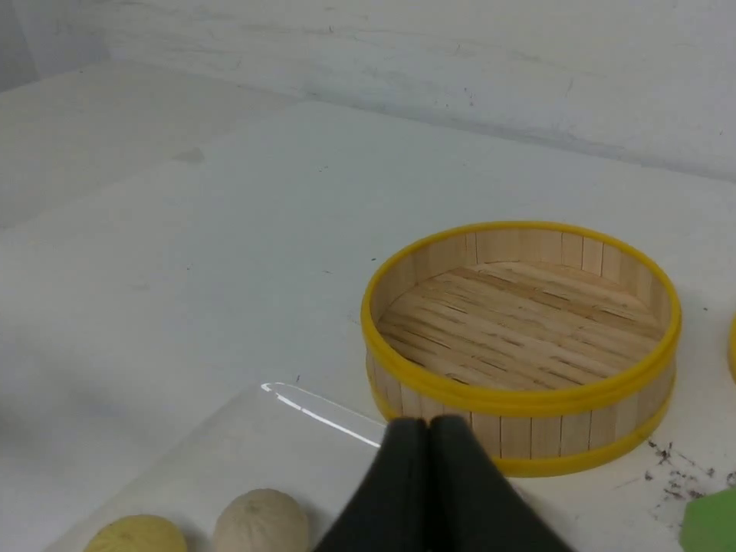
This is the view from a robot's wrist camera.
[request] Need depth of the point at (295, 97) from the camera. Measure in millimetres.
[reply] 1146 millimetres
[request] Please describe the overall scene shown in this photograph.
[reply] A round, shallow wooden container with yellow rims stands on a pale surface in front of a light-coloured wall. Two rounded objects, one yellow and one cream, are partly visible along the bottom edge beside a dark, blurred gripper. A green object appears at the lower right, and part of a yellow item is visible at the right edge.
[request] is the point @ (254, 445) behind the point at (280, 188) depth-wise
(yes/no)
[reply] no
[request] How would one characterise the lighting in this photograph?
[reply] Rather dim and diffuse
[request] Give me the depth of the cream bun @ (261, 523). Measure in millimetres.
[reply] 381 millimetres
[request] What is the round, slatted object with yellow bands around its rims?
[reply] A steamer basket
